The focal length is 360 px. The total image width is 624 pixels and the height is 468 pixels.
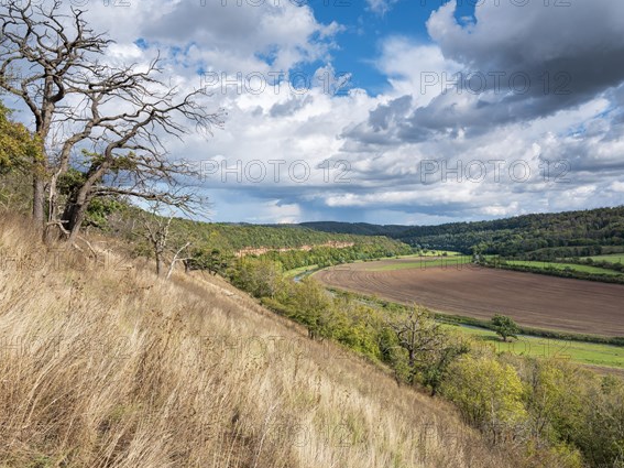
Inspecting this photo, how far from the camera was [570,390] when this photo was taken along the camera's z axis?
39737mm

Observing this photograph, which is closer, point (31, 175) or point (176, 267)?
point (31, 175)

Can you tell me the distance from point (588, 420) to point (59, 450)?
44320 millimetres

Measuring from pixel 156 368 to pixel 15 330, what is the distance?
1229 millimetres

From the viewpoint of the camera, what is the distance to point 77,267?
840cm

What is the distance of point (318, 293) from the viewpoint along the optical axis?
2178 inches

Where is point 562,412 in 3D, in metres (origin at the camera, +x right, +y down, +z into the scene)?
(26.33, 18.73, 38.46)

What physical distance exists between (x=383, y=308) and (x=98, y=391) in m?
79.5

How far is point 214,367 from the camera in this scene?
419cm

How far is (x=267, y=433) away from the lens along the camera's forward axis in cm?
335

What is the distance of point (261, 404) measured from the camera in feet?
12.9

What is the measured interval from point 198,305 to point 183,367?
7056 millimetres

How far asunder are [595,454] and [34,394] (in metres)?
42.9

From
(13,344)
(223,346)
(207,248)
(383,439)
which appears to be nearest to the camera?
(13,344)

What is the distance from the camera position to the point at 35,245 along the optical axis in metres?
7.86

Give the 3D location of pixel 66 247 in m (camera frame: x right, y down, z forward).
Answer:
(-6.70, 0.36, 9.78)

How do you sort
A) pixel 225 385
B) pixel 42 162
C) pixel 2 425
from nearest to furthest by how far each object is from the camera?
pixel 2 425, pixel 225 385, pixel 42 162

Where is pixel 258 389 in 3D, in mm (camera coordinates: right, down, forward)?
(-635, 1822, 4252)

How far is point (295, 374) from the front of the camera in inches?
218

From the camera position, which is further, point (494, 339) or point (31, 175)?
point (494, 339)

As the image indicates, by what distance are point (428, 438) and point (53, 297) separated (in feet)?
17.7

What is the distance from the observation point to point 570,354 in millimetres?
64874
